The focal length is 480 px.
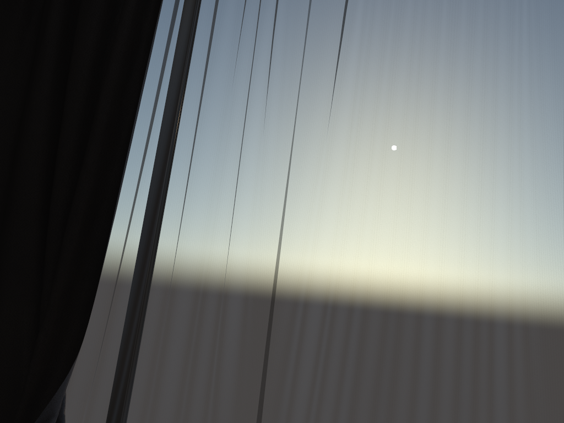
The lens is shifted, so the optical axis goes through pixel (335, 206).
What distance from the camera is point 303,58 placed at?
7.20 feet

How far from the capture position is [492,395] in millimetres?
1731

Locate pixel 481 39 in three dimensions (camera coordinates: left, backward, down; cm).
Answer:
(-61, -201, -69)

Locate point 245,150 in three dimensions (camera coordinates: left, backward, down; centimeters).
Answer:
(39, -210, -25)

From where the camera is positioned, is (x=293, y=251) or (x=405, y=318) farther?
(x=293, y=251)

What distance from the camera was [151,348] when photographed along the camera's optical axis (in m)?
2.07

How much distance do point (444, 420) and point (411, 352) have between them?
0.84ft

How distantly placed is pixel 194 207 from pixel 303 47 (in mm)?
874

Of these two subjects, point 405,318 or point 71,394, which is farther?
point 71,394

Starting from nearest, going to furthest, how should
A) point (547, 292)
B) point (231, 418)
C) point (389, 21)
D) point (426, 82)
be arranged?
point (547, 292) < point (231, 418) < point (426, 82) < point (389, 21)

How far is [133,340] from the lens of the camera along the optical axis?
206cm

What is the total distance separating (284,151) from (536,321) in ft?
3.94

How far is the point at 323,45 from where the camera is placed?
7.13ft

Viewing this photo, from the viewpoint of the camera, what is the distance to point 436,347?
68.7 inches

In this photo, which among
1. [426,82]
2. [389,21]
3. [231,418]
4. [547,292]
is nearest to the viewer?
[547,292]

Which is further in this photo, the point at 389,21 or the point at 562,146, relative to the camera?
the point at 389,21

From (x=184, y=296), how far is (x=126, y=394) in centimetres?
46

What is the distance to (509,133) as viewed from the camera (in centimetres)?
185

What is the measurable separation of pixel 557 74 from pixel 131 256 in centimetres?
193

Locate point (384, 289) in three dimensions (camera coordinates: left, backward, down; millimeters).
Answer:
(-190, -1890, 323)

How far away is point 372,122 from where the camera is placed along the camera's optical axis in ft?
6.84

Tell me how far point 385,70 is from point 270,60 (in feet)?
1.73

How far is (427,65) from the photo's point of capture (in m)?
2.06
